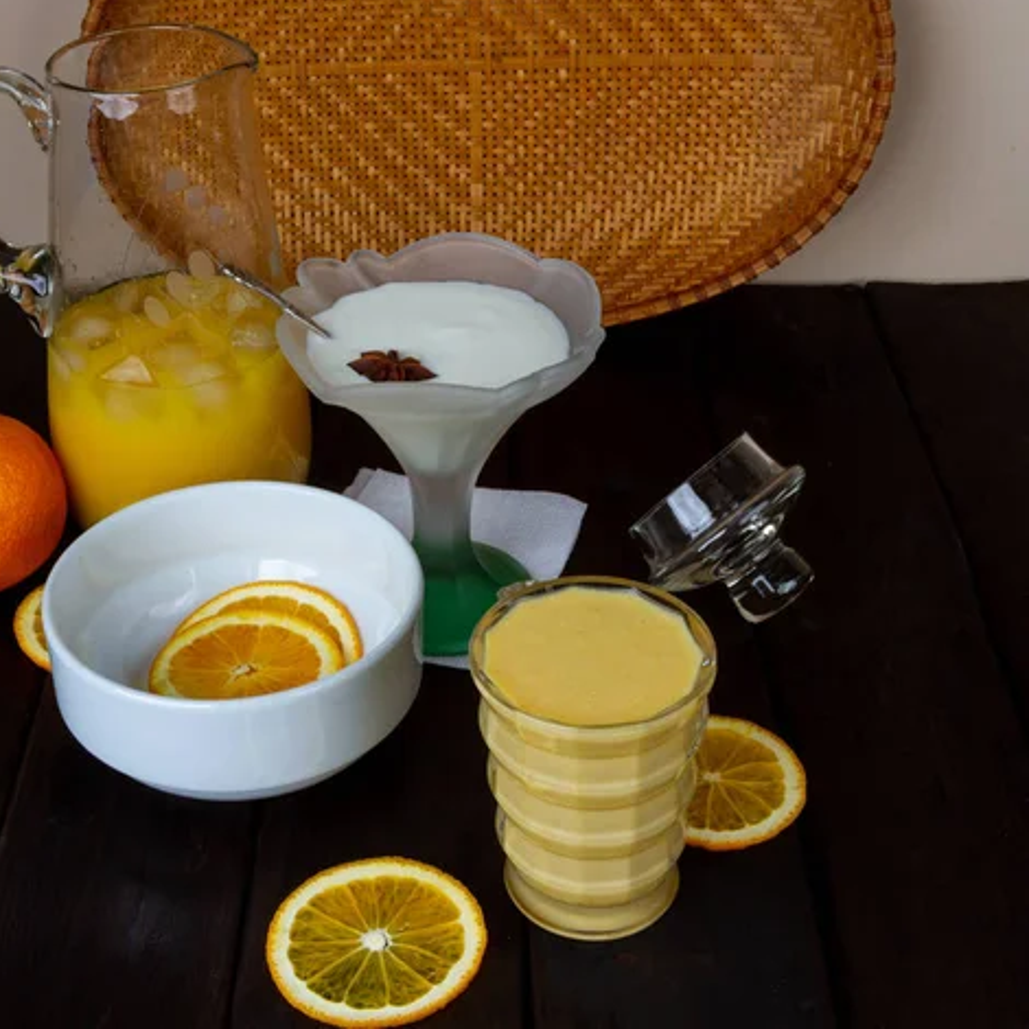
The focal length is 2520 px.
Q1. Do you think the white ceramic bowl or pixel 756,314 is closer to the camera?
A1. The white ceramic bowl.

Q2. Compute the depth of the star anise in camera coordinates.
A2. 98.4 cm.

Q3. Please identify which of the glass pitcher and pixel 1025,347 is nearest the camera.
A3. The glass pitcher.

Q4. In this picture, how far from the camera is the white cloth napkin?
A4. 111.7 cm.

Q5. Please estimate how far the glass pitcher at 149,263 lies from the star anise at 390,366.
A5. 12.9 cm.

Q6. Tell me how far it is between the white ceramic bowl at 198,565 and the white cloth napkin at 491,524.
A6. 15.0 cm.

